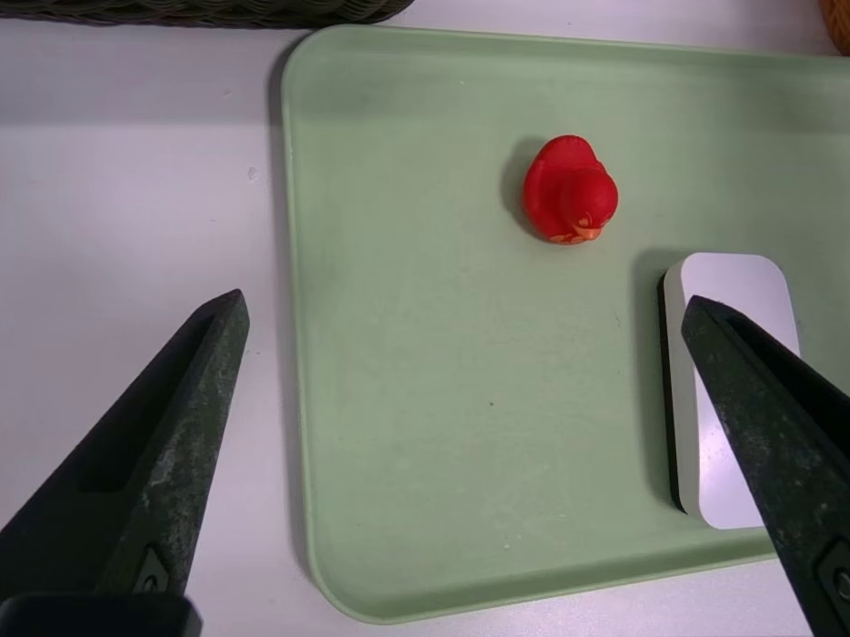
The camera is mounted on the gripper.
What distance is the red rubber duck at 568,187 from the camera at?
Roughly 26.1 centimetres.
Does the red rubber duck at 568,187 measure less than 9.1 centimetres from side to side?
Yes
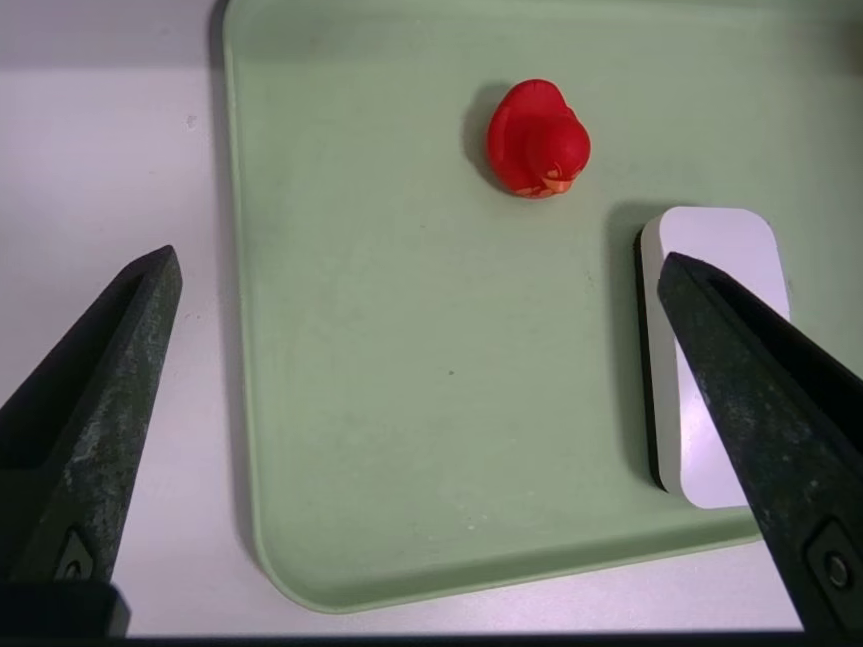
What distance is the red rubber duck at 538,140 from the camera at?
Roughly 26.2 centimetres.
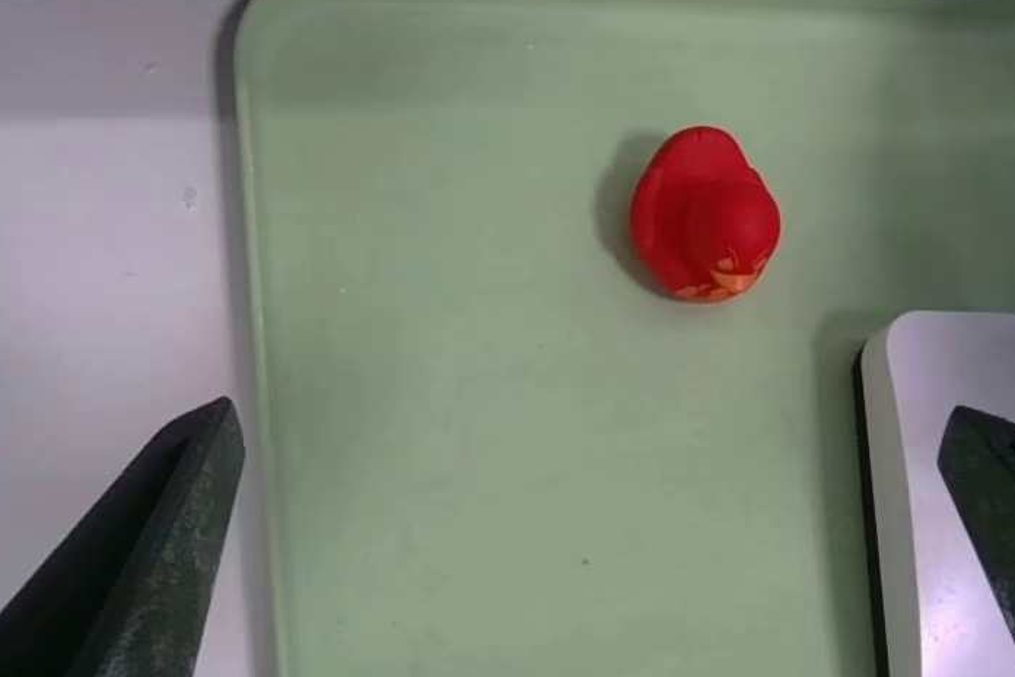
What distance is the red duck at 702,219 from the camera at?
Roughly 25.9 centimetres.
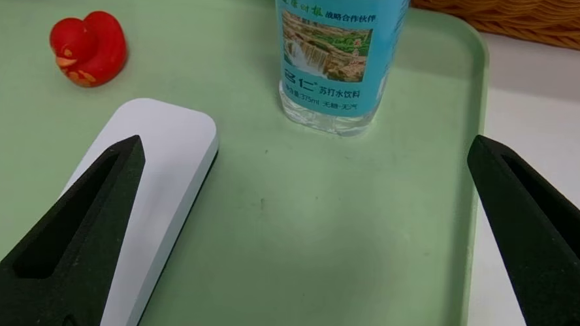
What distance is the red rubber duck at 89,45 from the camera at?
Roughly 25.7 centimetres.
